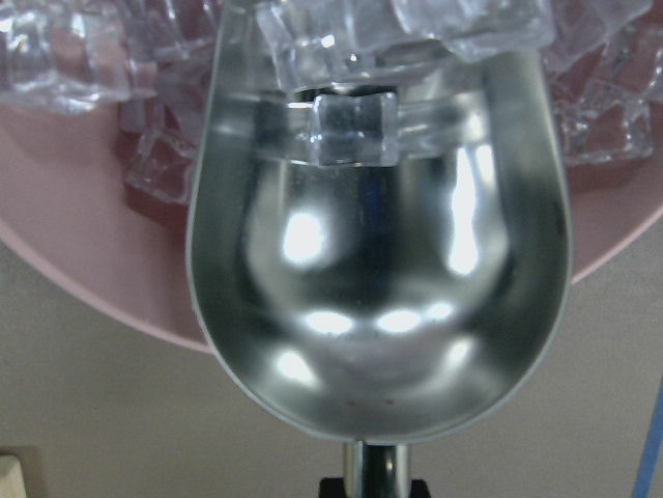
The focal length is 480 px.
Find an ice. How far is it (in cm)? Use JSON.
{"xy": [353, 129], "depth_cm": 12.3}
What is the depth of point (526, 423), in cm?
25.9
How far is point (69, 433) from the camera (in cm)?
23.7
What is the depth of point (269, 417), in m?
0.244
